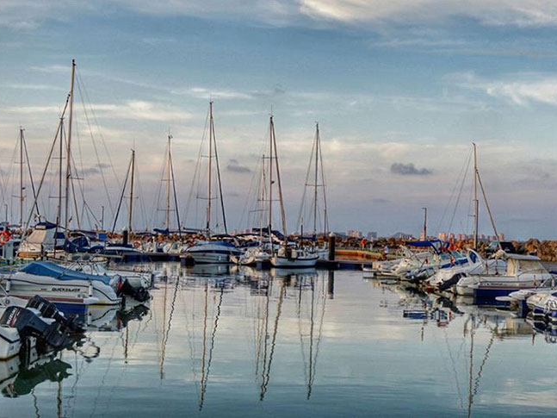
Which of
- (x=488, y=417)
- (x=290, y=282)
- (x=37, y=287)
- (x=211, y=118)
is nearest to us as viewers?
(x=488, y=417)

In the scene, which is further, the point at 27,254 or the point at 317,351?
the point at 27,254

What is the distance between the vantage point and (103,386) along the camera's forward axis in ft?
53.1

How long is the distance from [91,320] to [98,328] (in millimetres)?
2020

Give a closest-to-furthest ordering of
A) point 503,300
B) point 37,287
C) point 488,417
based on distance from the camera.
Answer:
point 488,417, point 37,287, point 503,300

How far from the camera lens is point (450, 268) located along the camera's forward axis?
144 ft

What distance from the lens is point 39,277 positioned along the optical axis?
91.6 feet

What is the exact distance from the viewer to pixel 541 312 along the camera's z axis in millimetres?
29604

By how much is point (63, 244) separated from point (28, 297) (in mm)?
31312

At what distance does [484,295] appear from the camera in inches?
1484

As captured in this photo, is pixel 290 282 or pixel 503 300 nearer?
pixel 503 300

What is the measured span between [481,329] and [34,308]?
15.3 m

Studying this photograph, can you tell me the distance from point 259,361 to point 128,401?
5.25 metres

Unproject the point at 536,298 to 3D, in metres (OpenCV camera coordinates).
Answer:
(10.46, 3.63, 30.65)

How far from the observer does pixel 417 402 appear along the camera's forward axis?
50.3 feet

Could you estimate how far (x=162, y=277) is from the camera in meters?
50.3

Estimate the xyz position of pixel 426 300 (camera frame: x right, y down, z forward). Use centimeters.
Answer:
(765, 472, 3917)

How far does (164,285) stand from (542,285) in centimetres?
2076

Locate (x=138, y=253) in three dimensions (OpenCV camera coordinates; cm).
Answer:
(-1342, 428, 7284)

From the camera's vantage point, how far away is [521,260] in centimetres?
3933

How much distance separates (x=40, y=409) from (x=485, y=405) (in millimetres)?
8655

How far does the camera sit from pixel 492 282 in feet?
124

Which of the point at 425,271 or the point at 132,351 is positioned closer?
the point at 132,351
